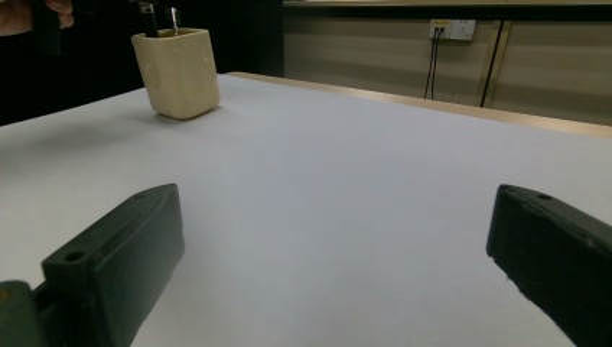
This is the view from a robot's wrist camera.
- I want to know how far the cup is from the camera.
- 401 mm
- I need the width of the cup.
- 98 mm
